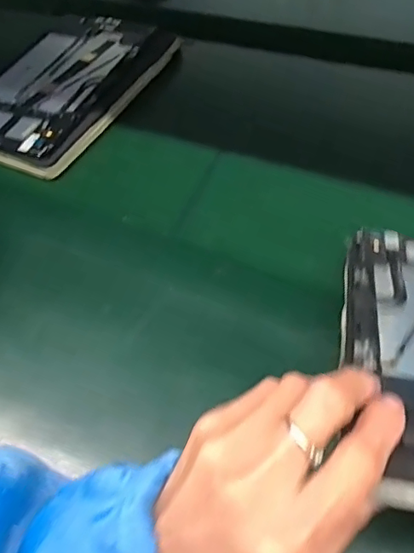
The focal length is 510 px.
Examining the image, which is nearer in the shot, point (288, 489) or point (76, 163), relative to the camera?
point (288, 489)

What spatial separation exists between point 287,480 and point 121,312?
9.73 inches

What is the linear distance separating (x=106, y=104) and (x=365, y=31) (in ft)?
2.60

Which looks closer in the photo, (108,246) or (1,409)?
(1,409)

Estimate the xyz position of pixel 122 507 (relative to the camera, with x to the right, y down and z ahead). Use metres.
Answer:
(-0.030, 0.079, 0.211)

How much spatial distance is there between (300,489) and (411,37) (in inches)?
45.72

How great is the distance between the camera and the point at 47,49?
0.59 m

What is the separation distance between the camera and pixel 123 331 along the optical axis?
1.325ft

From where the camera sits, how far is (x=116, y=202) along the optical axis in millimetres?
487

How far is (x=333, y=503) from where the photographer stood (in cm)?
18.1

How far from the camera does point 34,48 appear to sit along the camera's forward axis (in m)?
0.60

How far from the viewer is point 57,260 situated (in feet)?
1.46

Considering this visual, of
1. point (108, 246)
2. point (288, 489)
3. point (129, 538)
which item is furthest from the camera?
point (108, 246)

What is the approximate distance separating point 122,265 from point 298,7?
2.732 ft

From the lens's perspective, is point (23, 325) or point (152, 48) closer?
point (23, 325)

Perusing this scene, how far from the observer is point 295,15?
1.00 m

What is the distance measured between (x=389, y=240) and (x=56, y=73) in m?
0.42

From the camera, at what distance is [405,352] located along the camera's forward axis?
10.14 inches

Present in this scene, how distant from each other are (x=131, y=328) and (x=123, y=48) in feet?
1.17

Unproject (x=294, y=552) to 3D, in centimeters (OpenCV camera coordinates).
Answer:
(2.7, 7.9, 17.6)

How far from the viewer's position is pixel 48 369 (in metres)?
0.40

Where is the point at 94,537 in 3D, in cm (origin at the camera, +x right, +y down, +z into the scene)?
(-3.7, 8.4, 20.3)

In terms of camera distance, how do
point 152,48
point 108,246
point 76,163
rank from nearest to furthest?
point 108,246 < point 76,163 < point 152,48
